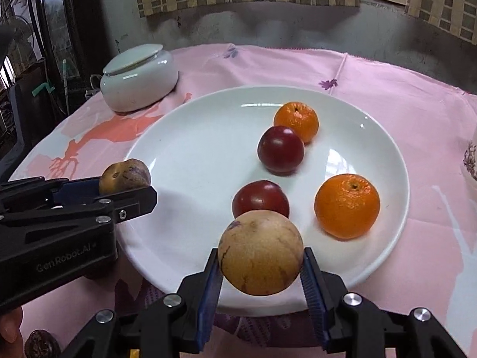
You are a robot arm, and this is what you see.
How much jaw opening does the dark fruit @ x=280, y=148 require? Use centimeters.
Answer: about 3.9 centimeters
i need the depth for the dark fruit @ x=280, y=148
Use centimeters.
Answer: about 19.2 centimeters
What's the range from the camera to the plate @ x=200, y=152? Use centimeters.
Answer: about 23.9 centimeters
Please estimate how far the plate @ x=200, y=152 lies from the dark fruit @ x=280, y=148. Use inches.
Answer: about 3.6 inches
